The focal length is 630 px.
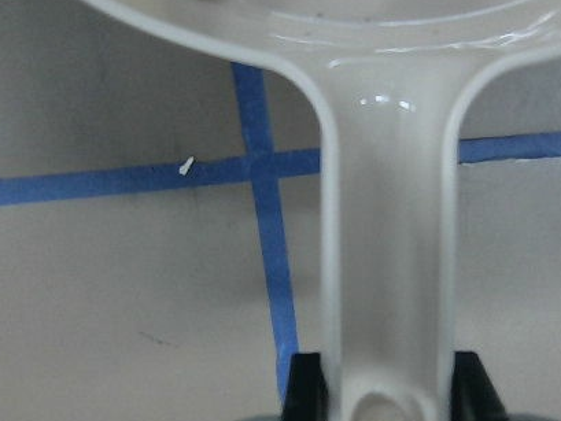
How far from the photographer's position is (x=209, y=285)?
10.03 inches

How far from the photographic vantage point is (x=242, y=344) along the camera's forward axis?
26.2 centimetres

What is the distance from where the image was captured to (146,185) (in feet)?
0.802

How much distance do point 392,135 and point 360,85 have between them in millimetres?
15

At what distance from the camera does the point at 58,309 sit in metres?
0.257

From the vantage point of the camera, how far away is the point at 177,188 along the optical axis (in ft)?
0.803

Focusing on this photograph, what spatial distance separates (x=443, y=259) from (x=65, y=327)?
0.170 meters

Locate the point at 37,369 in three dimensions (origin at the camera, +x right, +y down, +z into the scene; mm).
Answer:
(-99, 65, 264)

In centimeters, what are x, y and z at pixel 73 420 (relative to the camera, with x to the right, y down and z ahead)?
(-8.7, 8.9, 27.0)

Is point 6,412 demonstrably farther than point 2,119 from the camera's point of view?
Yes

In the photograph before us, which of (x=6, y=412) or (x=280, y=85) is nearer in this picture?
(x=280, y=85)

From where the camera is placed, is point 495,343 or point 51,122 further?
point 495,343

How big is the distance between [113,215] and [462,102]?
0.485 ft

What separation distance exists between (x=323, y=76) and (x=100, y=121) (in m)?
0.109

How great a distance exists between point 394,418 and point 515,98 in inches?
5.44

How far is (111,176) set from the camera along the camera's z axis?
0.799ft

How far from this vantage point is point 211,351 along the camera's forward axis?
26.2 centimetres

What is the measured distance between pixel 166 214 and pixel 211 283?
1.28 inches

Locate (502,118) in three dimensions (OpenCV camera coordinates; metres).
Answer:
(0.084, -0.035, 0.236)

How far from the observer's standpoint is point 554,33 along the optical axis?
160 millimetres

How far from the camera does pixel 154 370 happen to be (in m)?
0.264
